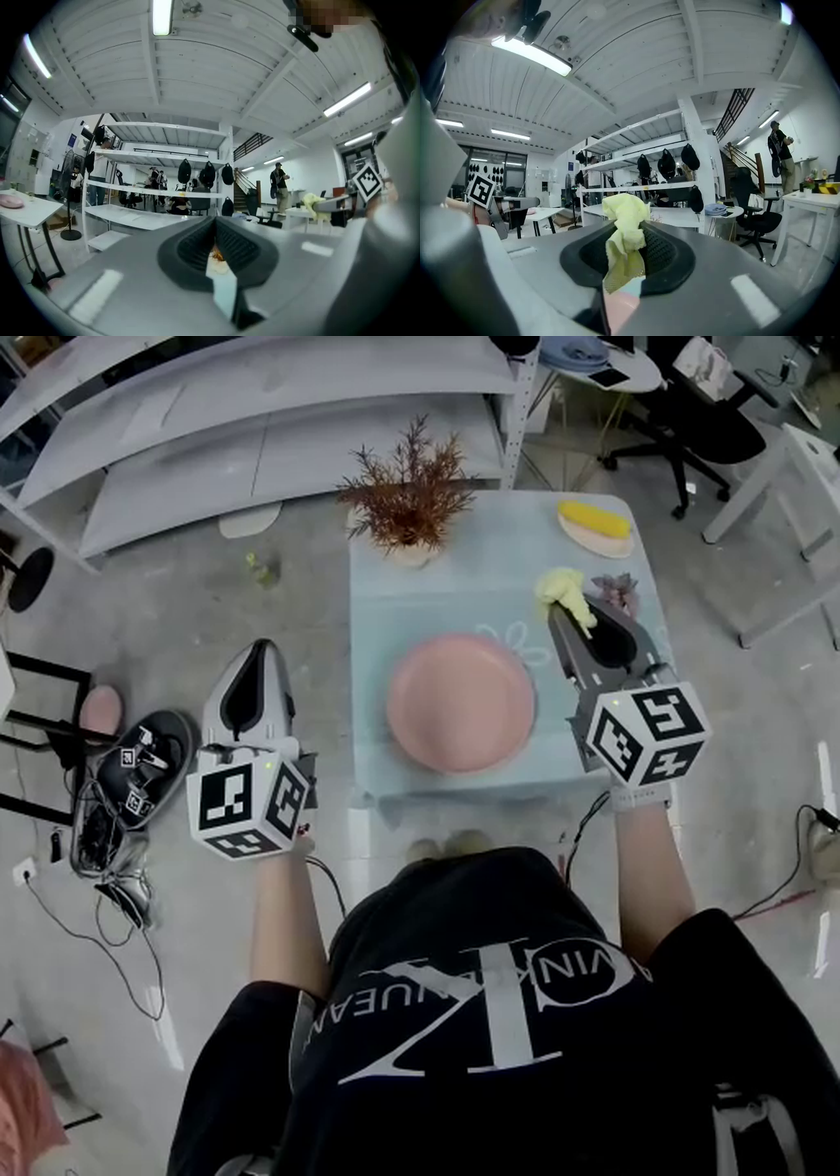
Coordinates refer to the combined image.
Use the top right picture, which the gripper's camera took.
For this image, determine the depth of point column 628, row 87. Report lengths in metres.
about 1.625 metres
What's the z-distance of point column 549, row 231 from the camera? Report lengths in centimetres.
about 177.5 centimetres
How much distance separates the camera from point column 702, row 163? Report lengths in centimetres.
about 112.1 centimetres
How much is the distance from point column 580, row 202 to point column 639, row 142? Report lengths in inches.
about 64.3 inches
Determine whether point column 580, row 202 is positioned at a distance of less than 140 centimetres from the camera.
nope
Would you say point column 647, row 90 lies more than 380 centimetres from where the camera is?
nope
